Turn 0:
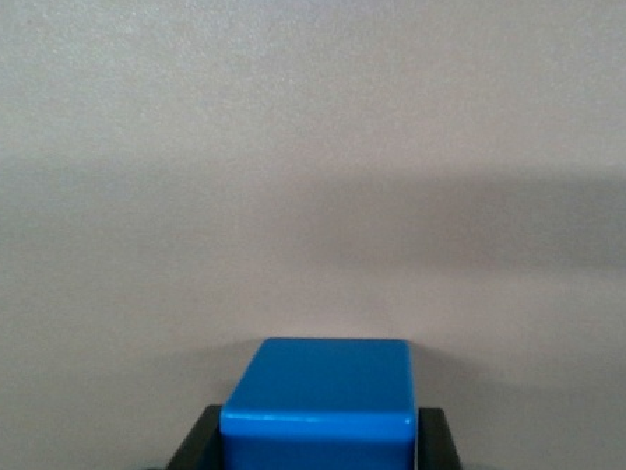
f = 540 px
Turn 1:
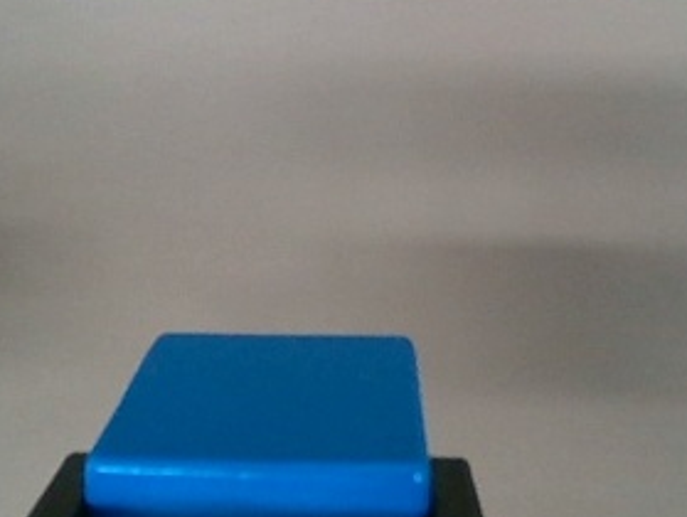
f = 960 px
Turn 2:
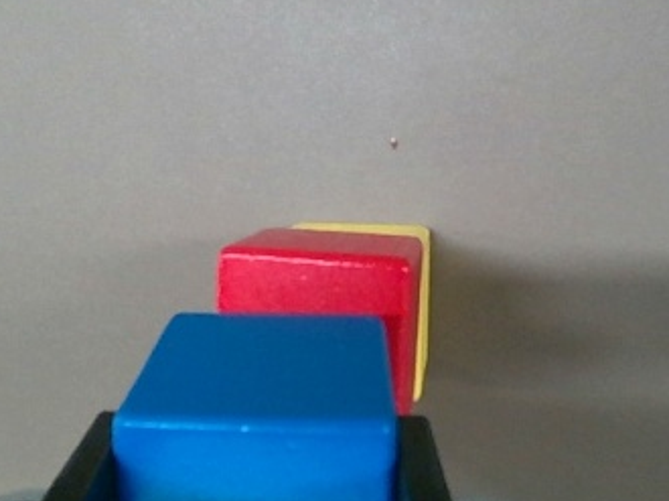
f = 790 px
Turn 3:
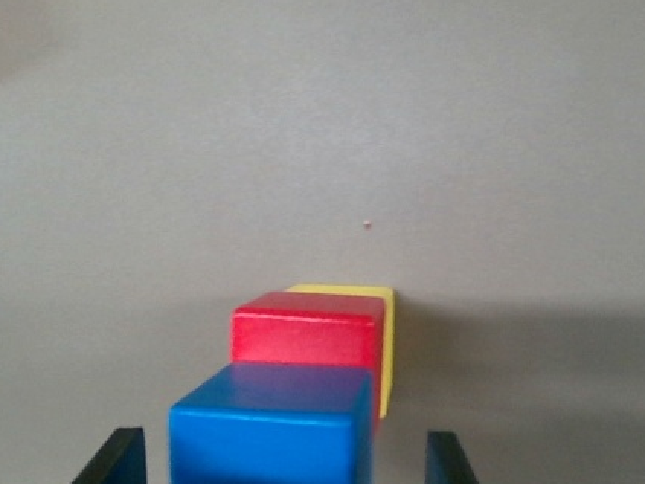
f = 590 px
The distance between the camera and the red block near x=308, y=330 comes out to 19 cm.
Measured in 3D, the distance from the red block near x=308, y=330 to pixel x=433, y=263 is 11 cm.
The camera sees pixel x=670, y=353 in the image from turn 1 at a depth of 37 cm.
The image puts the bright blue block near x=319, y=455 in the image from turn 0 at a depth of 14 cm.
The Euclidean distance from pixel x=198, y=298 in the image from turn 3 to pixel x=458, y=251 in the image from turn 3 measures 13 cm.
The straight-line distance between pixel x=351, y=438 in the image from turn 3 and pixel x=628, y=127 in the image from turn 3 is 21 cm.
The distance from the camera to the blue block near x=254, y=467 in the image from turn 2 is 14 cm.
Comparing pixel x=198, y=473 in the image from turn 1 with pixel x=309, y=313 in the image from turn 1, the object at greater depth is pixel x=309, y=313 in the image from turn 1.
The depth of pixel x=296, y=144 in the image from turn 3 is 29 cm.
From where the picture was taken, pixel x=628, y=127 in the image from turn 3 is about 26 cm away.
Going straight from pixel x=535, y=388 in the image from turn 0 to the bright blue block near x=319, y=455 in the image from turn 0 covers 8 cm.
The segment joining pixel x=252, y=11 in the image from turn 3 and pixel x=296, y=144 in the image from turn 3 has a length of 7 cm.
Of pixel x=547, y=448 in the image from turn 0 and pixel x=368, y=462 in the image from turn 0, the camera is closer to pixel x=368, y=462 in the image from turn 0.
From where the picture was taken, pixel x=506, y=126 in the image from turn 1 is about 34 cm away.
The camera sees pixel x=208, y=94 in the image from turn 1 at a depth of 34 cm.
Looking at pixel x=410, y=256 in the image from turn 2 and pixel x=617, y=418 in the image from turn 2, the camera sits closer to pixel x=410, y=256 in the image from turn 2.
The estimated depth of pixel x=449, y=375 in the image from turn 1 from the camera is 38 cm.
